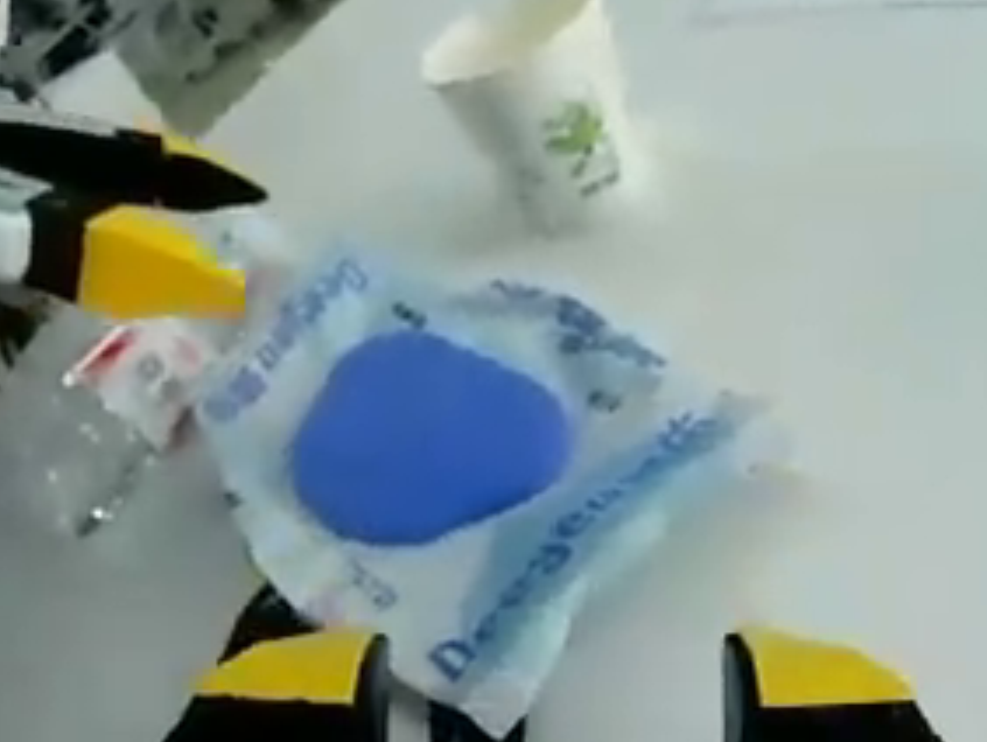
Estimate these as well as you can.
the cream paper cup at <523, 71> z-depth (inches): 9.2
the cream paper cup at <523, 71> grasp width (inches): 2.3
